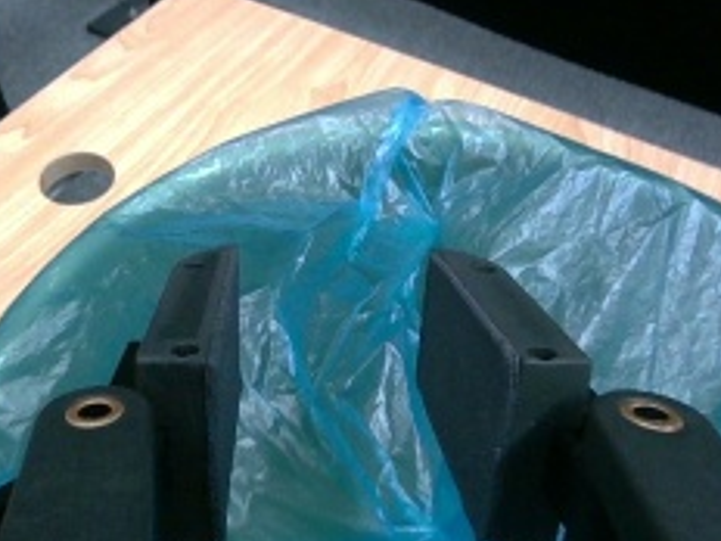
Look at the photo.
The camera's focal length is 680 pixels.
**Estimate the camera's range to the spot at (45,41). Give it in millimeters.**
1473mm

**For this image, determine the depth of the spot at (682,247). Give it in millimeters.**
173mm

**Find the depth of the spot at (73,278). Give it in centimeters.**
14.4cm

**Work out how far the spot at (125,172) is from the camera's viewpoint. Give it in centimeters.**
44.1cm

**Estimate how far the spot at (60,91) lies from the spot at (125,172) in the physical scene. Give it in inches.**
4.1in

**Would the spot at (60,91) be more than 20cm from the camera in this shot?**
Yes

